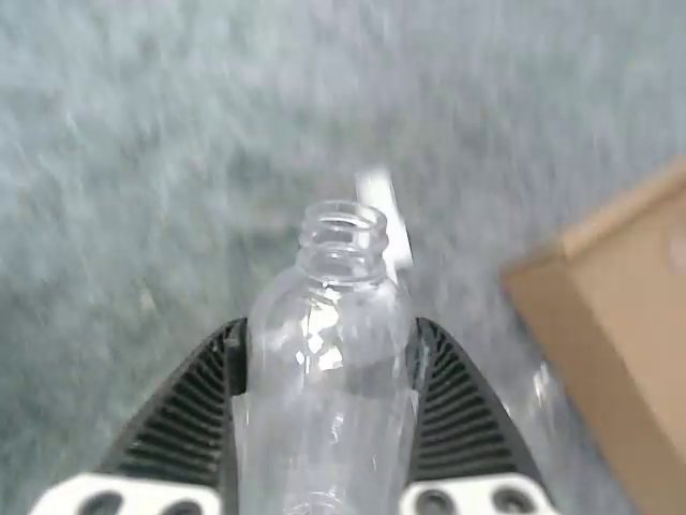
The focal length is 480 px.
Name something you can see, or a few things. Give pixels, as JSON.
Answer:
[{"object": "open bottle", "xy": [332, 418]}]

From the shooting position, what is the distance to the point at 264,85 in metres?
0.249

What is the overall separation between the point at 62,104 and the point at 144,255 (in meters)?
0.082

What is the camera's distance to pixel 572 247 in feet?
0.655

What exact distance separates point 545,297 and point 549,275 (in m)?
0.015

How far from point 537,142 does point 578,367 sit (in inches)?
5.08

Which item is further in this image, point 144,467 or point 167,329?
point 167,329

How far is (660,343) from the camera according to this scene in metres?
0.262

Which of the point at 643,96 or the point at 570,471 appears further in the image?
the point at 643,96

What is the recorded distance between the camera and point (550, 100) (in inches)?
11.40

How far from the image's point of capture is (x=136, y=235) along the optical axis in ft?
0.712

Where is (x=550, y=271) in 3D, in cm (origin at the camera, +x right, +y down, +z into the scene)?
(8.6, 0.6, 21.1)

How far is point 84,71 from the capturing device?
0.231 m

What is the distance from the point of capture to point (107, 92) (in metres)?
0.231

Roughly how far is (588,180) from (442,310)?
12.4 centimetres

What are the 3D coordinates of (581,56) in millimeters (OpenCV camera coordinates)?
(144, -127, 305)

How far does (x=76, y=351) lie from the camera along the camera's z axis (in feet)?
0.655

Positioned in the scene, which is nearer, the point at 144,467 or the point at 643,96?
the point at 144,467
